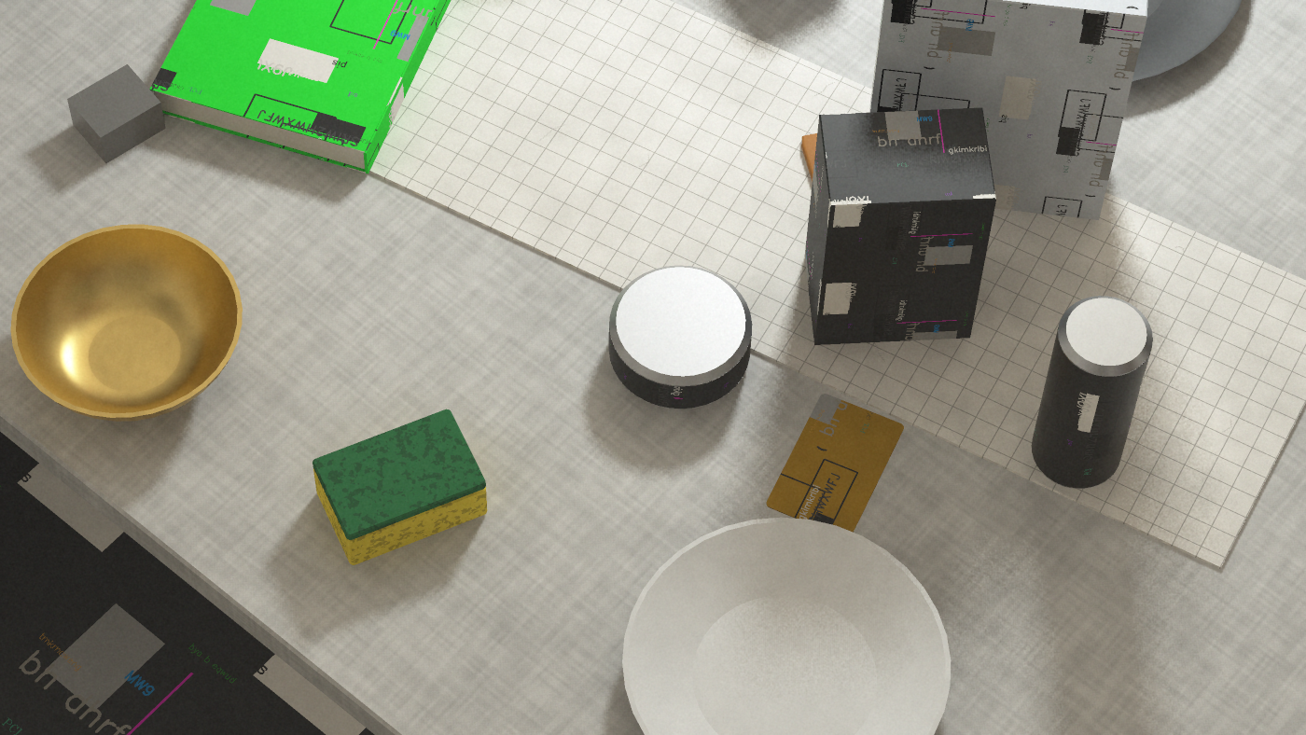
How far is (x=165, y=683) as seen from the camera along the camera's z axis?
2592 mm

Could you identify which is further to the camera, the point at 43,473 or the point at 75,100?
the point at 43,473

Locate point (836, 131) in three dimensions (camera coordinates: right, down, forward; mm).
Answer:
(105, -135, 1847)

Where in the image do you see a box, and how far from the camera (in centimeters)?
(898,225), 184.0 centimeters

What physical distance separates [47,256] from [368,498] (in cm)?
25.6

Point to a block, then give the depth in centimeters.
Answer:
[117, 113], 199.6 centimeters

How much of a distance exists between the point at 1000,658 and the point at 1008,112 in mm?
327

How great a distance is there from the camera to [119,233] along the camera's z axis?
193.5 cm

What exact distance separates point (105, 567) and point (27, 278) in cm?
77.0

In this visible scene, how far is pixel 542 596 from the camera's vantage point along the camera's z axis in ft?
6.082

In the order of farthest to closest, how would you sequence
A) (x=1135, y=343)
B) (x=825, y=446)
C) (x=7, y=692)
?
(x=7, y=692) → (x=825, y=446) → (x=1135, y=343)

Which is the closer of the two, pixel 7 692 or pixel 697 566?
pixel 697 566

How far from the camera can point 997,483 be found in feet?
6.230

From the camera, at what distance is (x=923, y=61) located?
1884 mm

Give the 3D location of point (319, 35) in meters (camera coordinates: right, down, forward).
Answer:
(-0.210, -0.209, 2.033)

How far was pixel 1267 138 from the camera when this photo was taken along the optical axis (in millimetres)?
2036

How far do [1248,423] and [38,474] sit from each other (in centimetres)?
116.3

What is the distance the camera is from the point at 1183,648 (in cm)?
184.3

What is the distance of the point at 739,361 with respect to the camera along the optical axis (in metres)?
1.902
